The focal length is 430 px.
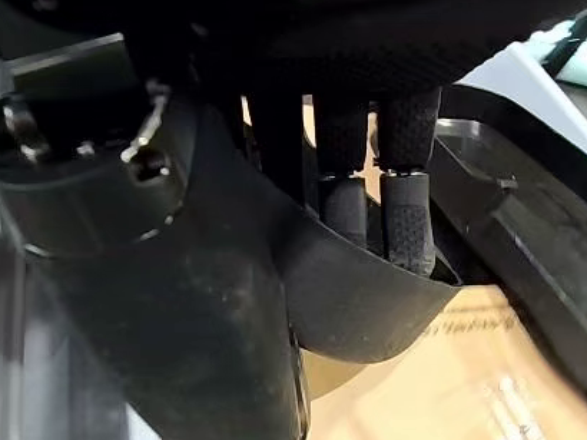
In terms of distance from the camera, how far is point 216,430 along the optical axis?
0.078m

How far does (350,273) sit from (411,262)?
0.027 metres

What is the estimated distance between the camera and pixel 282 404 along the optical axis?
79 millimetres

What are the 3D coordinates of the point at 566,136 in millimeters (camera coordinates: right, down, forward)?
(210, -64, 338)

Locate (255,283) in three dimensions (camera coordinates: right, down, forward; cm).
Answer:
(-0.6, 1.0, 6.6)

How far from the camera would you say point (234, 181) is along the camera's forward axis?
0.064 metres

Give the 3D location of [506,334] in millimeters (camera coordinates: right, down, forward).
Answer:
(113, 61, 224)

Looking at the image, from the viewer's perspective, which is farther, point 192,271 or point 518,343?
point 518,343

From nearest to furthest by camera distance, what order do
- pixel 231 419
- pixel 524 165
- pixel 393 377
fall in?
pixel 231 419 → pixel 393 377 → pixel 524 165

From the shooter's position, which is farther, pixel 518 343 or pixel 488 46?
pixel 518 343

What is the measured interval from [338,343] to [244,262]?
0.043m

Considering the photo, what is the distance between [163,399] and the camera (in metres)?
0.071

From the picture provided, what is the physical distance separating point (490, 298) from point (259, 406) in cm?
19.6

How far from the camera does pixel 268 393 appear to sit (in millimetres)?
75

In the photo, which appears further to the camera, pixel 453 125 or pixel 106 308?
pixel 453 125

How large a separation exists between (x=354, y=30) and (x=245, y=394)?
0.192 ft

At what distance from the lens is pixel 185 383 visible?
69 mm

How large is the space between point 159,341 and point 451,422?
0.173 m

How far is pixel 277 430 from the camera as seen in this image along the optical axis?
0.270 ft

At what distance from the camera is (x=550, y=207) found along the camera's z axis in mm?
290

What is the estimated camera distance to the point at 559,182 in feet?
1.042

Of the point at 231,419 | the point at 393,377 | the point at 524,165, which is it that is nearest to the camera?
the point at 231,419

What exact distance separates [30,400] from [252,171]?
0.178 meters
